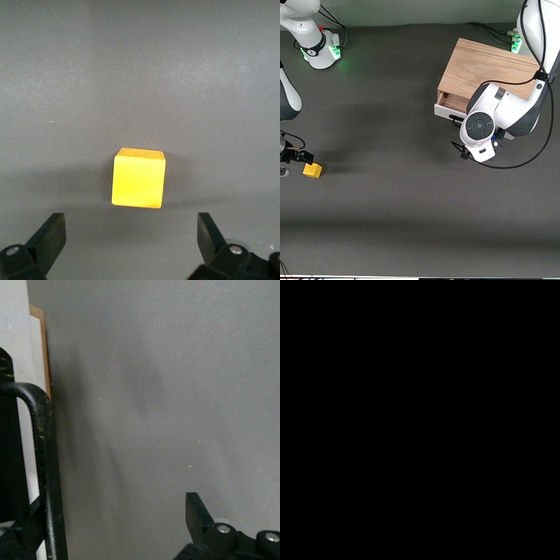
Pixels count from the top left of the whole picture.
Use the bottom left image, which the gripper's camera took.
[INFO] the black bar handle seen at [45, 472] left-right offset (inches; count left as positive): 1.4
